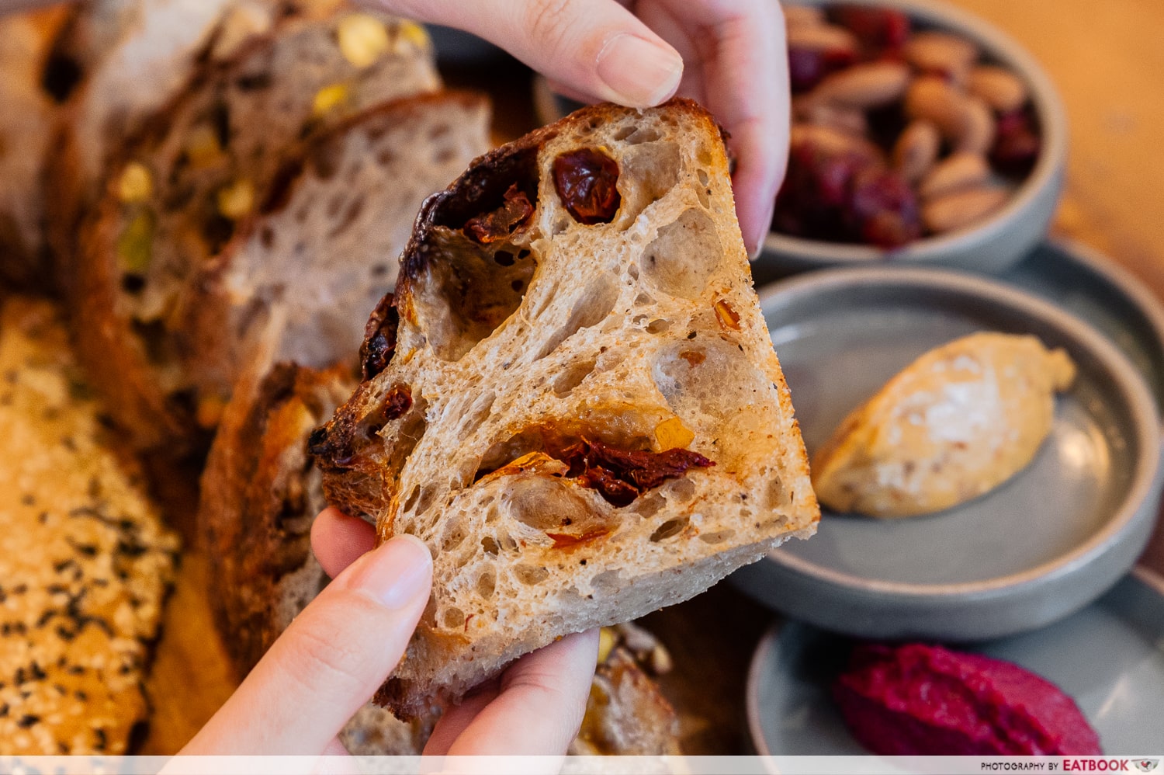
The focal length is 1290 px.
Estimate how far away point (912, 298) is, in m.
0.36
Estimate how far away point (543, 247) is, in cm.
22.9
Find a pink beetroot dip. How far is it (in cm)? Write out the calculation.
Position in the image: (956, 707)
Opposite edges: (833, 688), (1093, 730)
Apparent span = √((1093 - 833)² + (730 - 688)²) = 263 px
Actual span ≈ 5.5 cm
Depth = focal length × actual span / apparent span = 1290 × 5.5 / 263 = 27.0 cm
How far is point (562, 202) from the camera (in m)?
0.23
